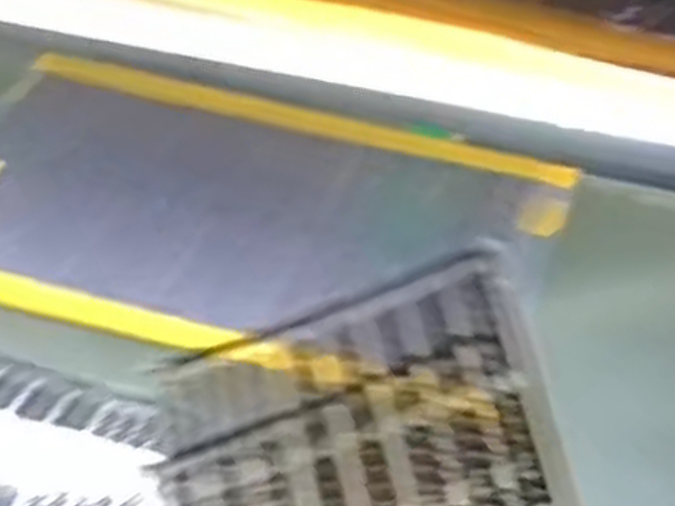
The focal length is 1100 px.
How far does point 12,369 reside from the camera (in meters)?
0.86

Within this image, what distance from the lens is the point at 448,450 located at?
25.65 inches

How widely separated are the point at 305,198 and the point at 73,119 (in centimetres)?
24.2

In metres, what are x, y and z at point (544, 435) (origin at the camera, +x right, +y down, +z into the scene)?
(0.120, 0.105, 0.621)

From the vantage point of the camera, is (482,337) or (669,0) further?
(669,0)

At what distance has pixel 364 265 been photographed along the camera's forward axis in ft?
3.14

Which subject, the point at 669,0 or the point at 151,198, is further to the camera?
the point at 151,198

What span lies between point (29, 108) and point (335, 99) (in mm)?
289

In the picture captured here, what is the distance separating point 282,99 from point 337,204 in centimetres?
16.8

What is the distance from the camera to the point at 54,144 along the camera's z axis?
42.39 inches

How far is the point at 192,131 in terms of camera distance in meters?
1.08

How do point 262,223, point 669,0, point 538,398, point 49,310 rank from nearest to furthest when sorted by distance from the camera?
point 538,398 < point 669,0 < point 49,310 < point 262,223

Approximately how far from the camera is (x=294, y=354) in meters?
0.70

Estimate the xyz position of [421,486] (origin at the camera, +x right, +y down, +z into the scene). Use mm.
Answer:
(51, 140, 652)

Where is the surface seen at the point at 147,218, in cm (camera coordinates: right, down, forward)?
(-16.7, -3.0, 102.0)

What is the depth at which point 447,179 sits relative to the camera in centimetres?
102.5

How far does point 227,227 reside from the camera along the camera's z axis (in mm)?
1007

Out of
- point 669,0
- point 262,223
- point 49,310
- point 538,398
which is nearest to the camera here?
point 538,398

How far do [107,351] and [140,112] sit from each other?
321 mm

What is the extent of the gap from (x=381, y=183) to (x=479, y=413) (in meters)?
0.42

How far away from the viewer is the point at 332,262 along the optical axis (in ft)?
3.17

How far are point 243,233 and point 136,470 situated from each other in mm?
274

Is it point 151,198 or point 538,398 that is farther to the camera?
point 151,198
